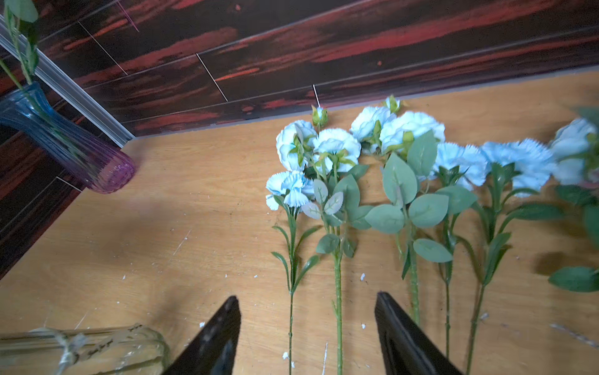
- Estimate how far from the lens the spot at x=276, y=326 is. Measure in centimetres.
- Maybe 23.8 centimetres.
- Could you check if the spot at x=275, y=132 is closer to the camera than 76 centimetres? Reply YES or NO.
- YES
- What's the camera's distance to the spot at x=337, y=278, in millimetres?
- Approximately 230 millimetres.
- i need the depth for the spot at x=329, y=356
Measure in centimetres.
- Its depth is about 20.9 centimetres.
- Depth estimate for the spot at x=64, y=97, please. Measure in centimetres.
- Somewhere near 57.5 centimetres.
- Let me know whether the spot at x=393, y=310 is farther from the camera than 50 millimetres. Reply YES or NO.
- YES
